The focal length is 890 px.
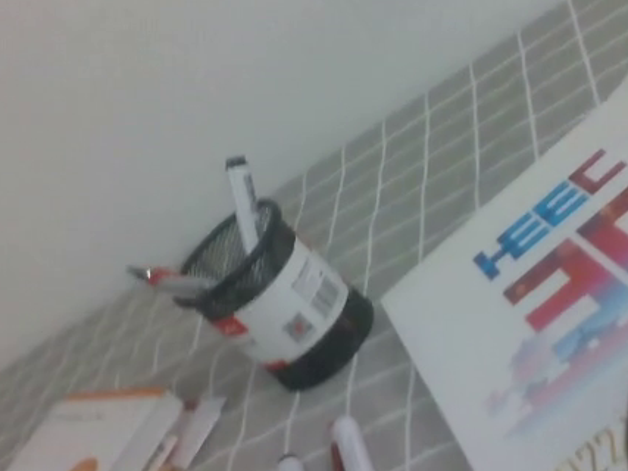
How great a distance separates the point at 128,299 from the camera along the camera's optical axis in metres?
0.939

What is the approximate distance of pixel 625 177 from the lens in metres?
0.460

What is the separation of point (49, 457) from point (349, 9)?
43.8 cm

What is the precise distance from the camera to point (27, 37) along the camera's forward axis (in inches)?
32.50

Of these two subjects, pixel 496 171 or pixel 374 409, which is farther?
pixel 496 171

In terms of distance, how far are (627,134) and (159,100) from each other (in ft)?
1.601

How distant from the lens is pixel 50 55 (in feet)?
2.734

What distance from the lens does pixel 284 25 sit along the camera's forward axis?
792 millimetres

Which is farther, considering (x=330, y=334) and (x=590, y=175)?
(x=330, y=334)

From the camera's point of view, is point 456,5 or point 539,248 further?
point 456,5

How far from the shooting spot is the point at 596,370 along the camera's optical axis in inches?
14.92

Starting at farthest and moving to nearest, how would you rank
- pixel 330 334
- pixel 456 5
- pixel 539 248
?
pixel 456 5 → pixel 330 334 → pixel 539 248

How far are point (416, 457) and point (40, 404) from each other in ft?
1.816

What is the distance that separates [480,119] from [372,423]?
284mm

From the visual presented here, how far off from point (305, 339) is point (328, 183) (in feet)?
0.930

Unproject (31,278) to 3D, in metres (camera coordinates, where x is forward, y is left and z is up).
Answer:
(0.999, 0.309, -0.048)

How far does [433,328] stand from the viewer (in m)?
0.492

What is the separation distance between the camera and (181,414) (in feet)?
2.050

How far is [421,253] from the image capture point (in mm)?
594

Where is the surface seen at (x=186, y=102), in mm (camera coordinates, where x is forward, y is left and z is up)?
(847, 121, 126)

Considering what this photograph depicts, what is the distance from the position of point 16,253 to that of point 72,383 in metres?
0.183

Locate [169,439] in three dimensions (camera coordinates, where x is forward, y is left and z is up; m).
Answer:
(0.608, 0.097, -0.138)

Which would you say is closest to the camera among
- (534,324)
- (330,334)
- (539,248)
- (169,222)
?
(534,324)
